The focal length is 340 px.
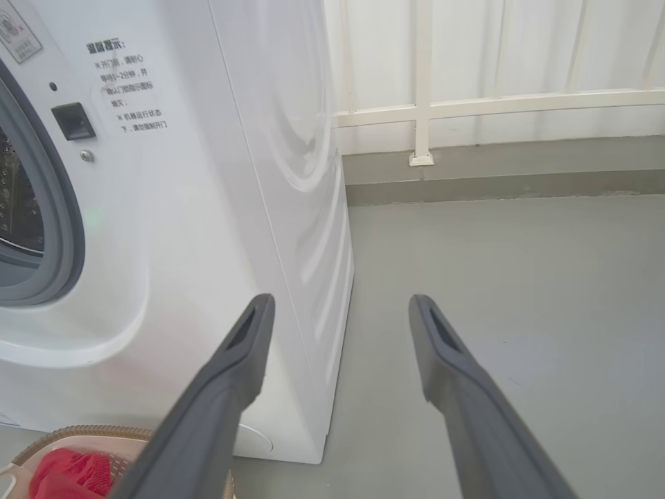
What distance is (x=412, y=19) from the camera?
31.38 inches

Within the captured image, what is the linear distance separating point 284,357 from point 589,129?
1118 mm

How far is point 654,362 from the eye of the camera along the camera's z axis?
0.48 metres

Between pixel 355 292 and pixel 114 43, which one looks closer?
pixel 114 43

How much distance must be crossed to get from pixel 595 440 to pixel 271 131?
522 mm

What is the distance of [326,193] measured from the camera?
1.545ft

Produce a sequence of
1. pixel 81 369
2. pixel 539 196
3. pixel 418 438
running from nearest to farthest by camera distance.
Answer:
pixel 81 369, pixel 418 438, pixel 539 196

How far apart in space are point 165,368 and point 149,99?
0.25m

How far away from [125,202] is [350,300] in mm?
495

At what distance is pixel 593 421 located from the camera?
1.407 ft

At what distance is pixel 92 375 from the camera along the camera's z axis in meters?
0.36

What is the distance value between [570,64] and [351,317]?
2.743ft

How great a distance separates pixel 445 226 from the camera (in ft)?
2.78

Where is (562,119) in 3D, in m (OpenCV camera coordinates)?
(0.656, -0.371, 0.950)

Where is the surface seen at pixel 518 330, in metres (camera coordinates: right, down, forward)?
(0.313, 0.136, 0.567)

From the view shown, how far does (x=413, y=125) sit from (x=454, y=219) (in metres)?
0.30

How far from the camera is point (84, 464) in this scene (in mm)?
376

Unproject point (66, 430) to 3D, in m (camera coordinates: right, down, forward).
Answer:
(-0.309, 0.211, 0.379)

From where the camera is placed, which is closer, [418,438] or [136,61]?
[136,61]

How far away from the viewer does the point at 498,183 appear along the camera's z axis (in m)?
0.87

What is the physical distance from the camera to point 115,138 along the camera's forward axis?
7.39 inches

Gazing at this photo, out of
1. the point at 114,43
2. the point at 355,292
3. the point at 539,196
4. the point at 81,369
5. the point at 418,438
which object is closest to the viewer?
the point at 114,43
